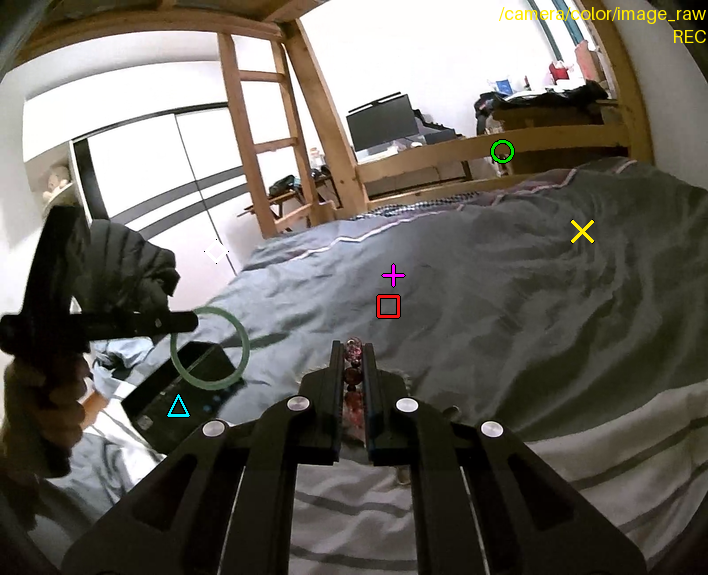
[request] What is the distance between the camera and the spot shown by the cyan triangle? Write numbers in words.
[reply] Twenty-seven centimetres.
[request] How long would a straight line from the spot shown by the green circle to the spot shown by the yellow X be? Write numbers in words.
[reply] Forty-nine centimetres.
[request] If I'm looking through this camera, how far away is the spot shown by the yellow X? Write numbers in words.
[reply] Thirty-three centimetres.
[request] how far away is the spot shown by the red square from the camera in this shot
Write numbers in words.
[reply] Thirty-nine centimetres.
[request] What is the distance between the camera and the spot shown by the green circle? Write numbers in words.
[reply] Sixty-eight centimetres.
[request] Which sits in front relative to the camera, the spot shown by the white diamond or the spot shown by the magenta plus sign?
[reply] The spot shown by the magenta plus sign.
